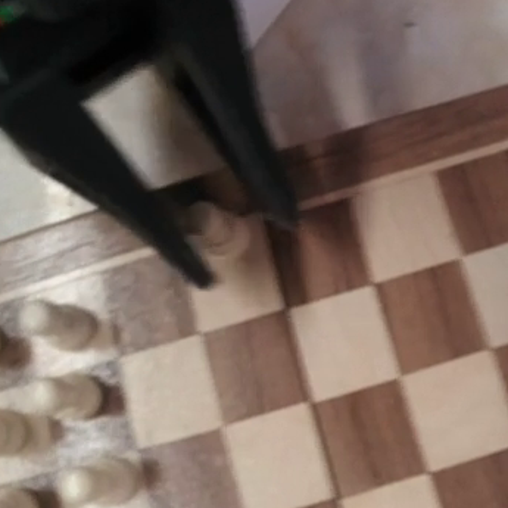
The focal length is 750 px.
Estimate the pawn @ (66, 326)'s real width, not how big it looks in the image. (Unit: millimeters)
roughly 13 mm
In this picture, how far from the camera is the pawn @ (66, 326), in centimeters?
roughly 22.9 cm
